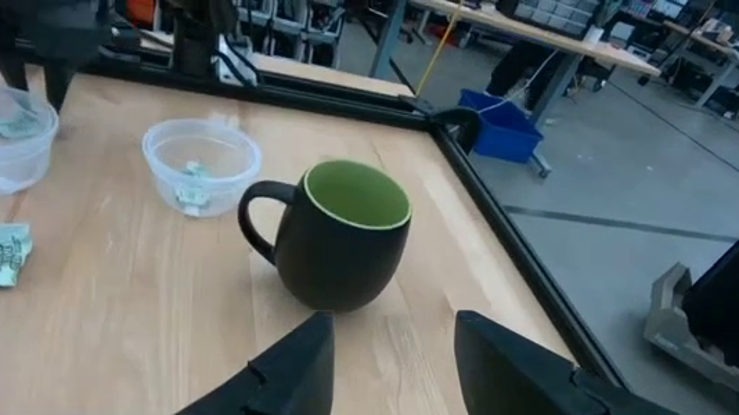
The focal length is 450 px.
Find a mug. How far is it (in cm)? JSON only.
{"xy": [334, 255], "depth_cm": 31.6}
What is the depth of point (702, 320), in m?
1.70
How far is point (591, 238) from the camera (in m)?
2.34
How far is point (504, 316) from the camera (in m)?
0.44
